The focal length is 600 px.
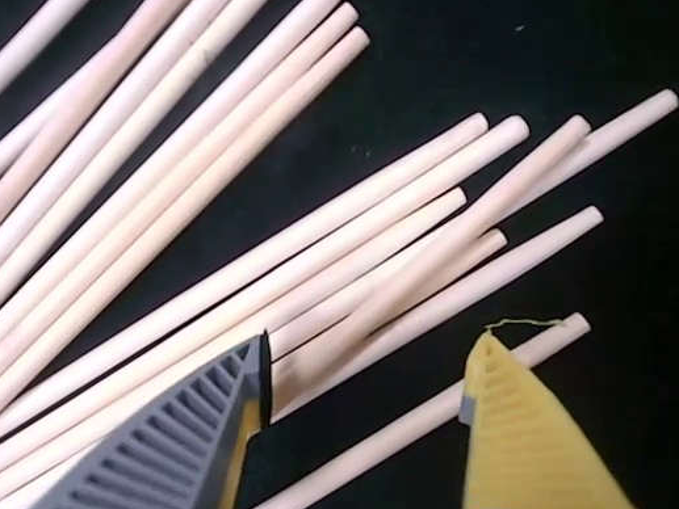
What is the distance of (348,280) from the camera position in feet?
0.435

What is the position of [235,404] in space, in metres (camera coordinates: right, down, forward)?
(-0.018, 0.026, 0.103)

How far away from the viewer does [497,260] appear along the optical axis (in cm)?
13.1

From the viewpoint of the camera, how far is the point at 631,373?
0.433 ft

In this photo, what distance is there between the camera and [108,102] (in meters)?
0.133

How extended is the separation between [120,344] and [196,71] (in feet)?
0.212

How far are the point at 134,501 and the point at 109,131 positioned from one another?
8.5cm

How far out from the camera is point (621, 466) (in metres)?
0.133

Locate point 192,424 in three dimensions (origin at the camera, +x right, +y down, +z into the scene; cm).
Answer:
(-2.4, 2.8, 9.7)

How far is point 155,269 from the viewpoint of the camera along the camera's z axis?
0.445ft

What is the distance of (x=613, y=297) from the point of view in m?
0.131

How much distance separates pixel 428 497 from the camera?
13.4cm

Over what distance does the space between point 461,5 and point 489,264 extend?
0.181 ft

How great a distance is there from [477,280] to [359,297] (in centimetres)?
2.5

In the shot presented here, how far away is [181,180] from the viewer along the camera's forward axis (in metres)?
0.133

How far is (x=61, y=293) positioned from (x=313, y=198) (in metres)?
0.063

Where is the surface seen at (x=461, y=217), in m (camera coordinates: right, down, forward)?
(0.026, -0.008, 0.129)
